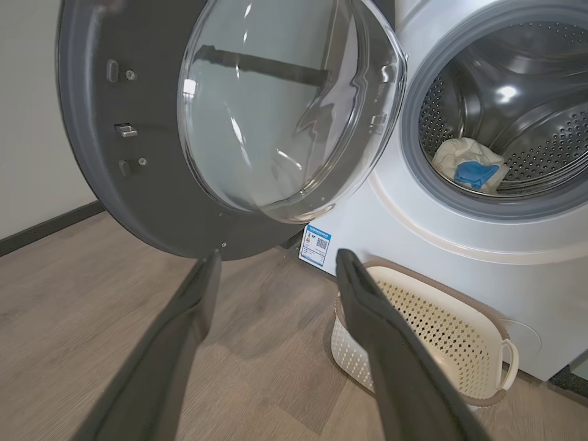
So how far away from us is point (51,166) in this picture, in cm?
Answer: I'd say 78.1 centimetres.
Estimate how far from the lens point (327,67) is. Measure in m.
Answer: It's 0.371 metres away.
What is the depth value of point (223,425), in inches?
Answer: It's 19.9 inches away.
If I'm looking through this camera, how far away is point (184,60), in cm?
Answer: Around 24.9 centimetres.
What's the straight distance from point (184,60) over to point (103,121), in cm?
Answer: Straight line: 8.5 centimetres.
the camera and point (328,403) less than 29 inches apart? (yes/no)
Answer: yes
